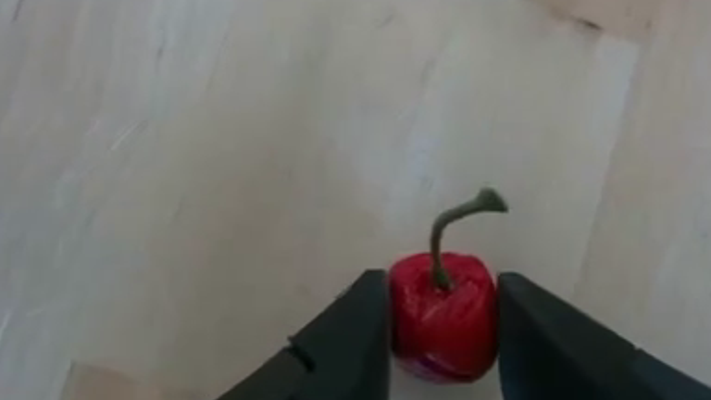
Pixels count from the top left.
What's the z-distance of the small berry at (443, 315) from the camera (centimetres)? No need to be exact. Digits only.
10
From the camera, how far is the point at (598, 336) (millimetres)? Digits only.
78
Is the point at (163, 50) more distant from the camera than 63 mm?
yes
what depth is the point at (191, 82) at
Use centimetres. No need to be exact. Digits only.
13
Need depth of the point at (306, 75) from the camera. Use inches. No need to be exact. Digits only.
5
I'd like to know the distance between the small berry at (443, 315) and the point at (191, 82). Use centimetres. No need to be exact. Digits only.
7
